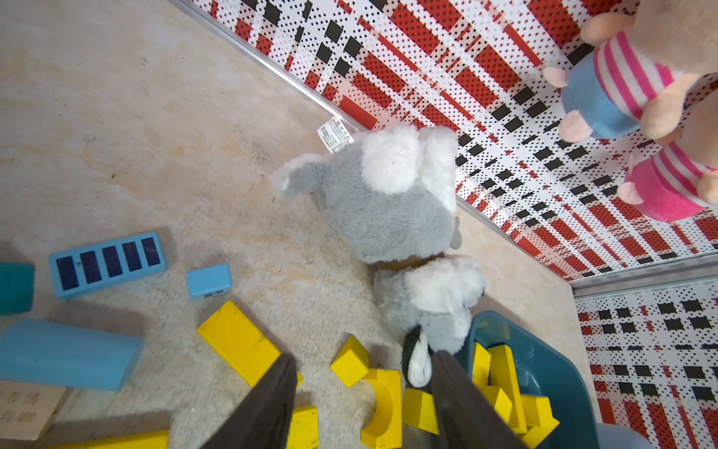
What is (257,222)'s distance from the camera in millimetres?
261

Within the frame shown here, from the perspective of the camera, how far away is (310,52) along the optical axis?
1.227 ft

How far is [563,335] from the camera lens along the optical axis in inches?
20.07

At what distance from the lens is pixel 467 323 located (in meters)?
0.251

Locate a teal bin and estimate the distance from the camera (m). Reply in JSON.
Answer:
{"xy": [543, 368], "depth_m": 0.375}

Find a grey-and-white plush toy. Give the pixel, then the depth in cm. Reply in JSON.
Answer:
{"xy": [389, 202], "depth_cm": 23.7}

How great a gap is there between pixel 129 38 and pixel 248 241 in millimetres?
234

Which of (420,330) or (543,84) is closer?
(420,330)

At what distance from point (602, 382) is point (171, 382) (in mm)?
802

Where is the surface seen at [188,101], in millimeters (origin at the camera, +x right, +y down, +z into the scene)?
(-186, -120, 268)

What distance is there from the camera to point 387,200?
0.236 meters

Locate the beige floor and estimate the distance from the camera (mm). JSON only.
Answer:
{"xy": [115, 116], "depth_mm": 227}

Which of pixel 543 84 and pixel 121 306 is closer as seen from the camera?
pixel 121 306

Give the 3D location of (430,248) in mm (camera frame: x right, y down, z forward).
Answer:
(68, 25, 252)

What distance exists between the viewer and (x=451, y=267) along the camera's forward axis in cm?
25.1

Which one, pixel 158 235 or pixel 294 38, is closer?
pixel 158 235

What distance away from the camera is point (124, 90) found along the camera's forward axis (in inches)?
9.42

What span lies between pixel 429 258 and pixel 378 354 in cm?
11.6

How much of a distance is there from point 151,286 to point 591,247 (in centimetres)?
76.0

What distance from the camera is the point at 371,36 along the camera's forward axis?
1.116ft
